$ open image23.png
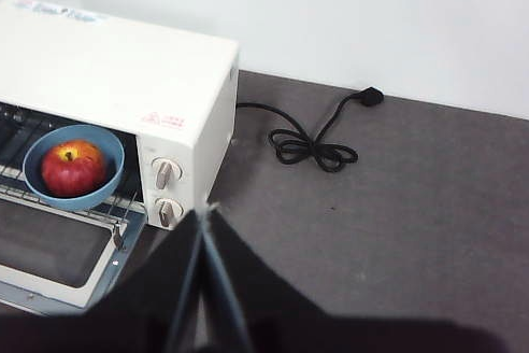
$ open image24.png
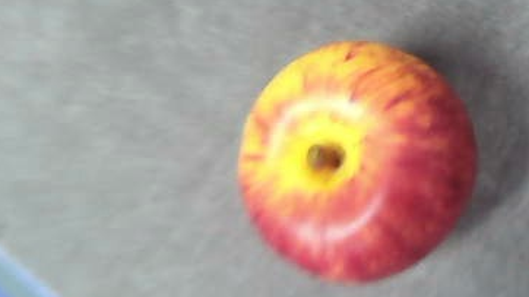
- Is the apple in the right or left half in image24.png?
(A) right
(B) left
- A
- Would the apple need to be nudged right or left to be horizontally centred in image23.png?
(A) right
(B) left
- A
